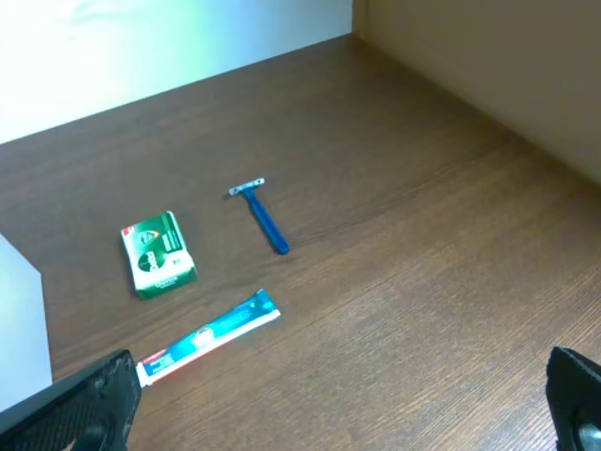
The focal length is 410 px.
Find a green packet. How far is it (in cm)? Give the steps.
Pixel: (162, 263)
Edge pixels: (131, 265), (184, 245)
Size in the image = sqrt((184 - 131)^2 + (265 - 245)^2) = 57 px
Real size: about 5.5 cm
Depth = focal length * real size / size in the image = 410 * 5.5 / 57 = 39.6 cm
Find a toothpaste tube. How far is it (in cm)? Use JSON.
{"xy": [256, 312], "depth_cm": 38.4}
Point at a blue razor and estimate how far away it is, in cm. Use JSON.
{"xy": [244, 188], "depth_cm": 50.0}
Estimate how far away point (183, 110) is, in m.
0.63
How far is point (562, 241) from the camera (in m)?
0.45
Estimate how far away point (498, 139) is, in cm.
57.0
